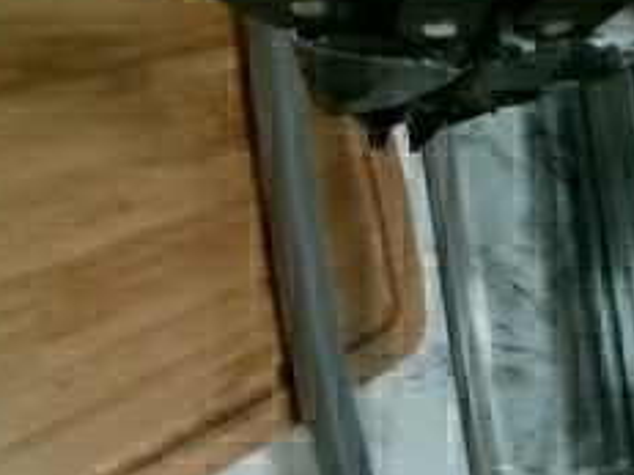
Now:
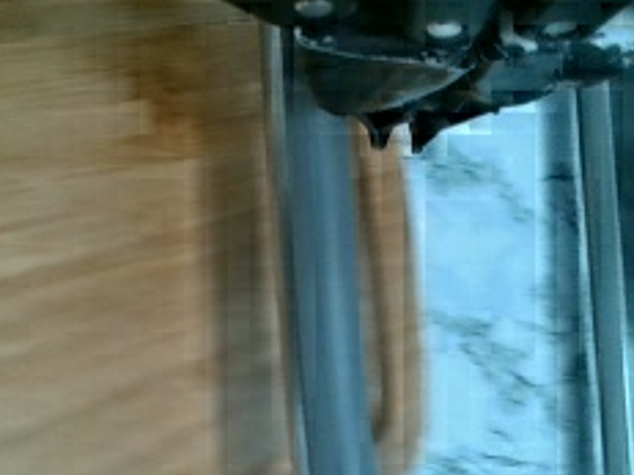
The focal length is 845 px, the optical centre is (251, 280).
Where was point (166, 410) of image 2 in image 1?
[250, 309]
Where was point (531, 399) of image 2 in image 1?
[524, 302]
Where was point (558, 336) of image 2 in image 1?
[542, 254]
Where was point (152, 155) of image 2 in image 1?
[226, 150]
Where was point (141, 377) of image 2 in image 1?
[232, 289]
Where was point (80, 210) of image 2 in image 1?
[187, 188]
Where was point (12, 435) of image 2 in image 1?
[161, 324]
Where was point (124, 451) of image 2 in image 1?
[227, 334]
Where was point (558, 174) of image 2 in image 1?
[535, 130]
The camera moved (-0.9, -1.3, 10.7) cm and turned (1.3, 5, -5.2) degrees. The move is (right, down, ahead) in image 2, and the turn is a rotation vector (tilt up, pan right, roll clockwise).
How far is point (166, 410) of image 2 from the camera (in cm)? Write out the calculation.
Same point in image 1: (250, 309)
Lens distortion: small
With the camera's turn undone = (250, 309) rotated by (-1.3, -5, 5.2) degrees = (173, 325)
Shift in y = 325 − 410 = -85 px
Pixels from centre = 325 − 280 = 45 px
Depth = (focal length × move down − pixels from centre × move ahead) / shift = (845 × (-1.3) − 45 × 10.7) / (-85) = (-1098.5 − 481.5) / (-85) = -1580 / (-85) = 18.6 cm
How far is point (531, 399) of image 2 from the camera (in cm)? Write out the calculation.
Same point in image 1: (524, 302)
Lens distortion: small
With the camera's turn undone = (524, 302) rotated by (-1.3, -5, 5.2) degrees = (441, 341)
Shift in x = 441 − 531 = -90 px
Pixels from centre = 441 − 251 = 190 px
Depth = (focal length × move right − pixels from centre × move ahead) / shift = (845 × (-0.9) − 190 × 10.7) / (-90) = (-760.5 − 2033) / (-90) = -2793.5 / (-90) = 31.0 cm
